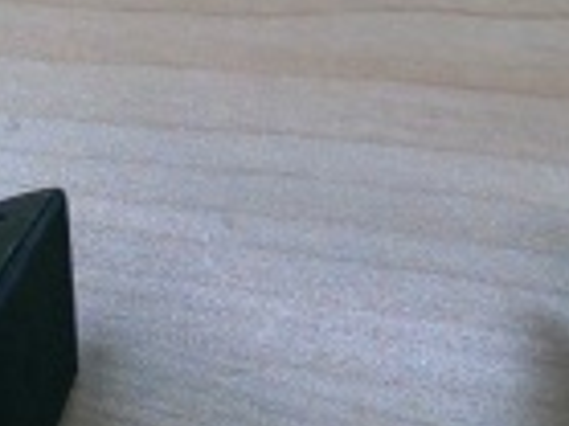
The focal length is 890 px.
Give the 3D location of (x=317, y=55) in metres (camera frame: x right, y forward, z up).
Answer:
(0.005, 0.130, 0.023)

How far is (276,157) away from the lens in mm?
121

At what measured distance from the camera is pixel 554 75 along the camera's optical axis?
0.13 m

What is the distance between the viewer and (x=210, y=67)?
12.8 centimetres

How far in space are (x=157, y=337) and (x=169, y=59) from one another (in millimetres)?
43

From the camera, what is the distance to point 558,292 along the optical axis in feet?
0.37

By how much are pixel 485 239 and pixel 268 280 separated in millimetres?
29

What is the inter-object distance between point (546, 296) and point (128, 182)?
0.06 metres

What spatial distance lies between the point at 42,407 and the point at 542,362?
59 mm

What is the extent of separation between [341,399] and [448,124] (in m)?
0.04

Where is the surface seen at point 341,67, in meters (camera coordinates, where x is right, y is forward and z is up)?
(0.008, 0.129, 0.021)

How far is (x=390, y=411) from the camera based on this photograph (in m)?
0.10

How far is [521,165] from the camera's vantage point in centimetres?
12.1

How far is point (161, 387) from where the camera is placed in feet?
0.34

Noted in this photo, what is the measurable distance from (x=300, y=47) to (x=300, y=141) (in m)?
0.02

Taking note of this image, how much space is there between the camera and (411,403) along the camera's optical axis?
0.343 ft

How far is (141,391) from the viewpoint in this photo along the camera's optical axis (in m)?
0.10

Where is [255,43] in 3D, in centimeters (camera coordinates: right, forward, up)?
(-0.4, 13.1, 2.5)
